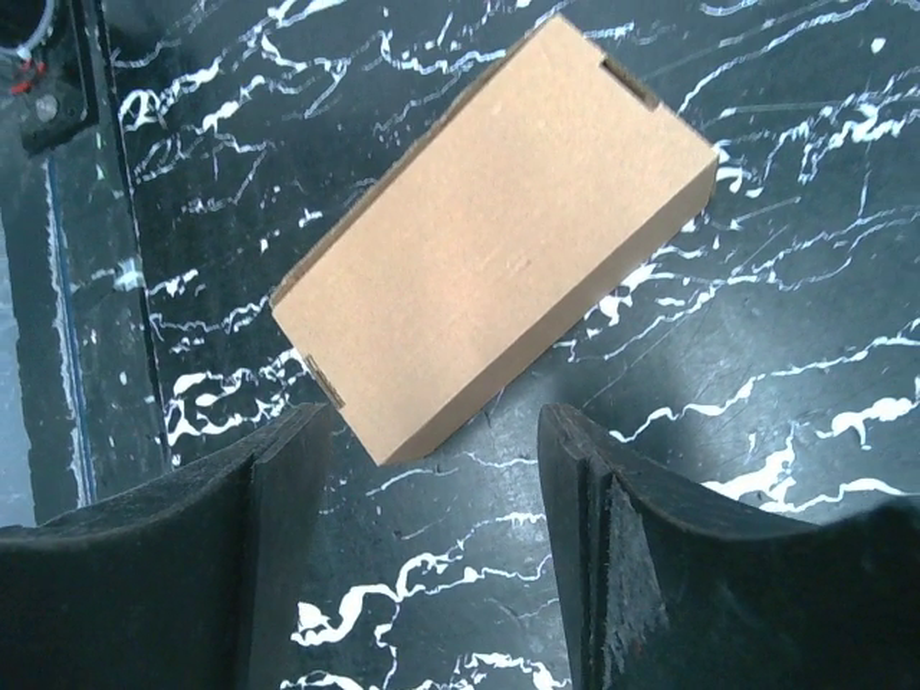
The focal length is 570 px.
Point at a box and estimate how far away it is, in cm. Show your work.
Pixel: (557, 173)
Opposite edges: (322, 386), (647, 92)
Span in pixels = √((647 - 322)² + (386 - 92)²) = 438 px
Actual span ≈ 17.9 cm
Depth = focal length · actual span / span in pixels = 570 · 17.9 / 438 = 23.3 cm
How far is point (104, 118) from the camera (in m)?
0.398
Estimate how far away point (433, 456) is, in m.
0.286
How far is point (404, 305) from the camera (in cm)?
24.1
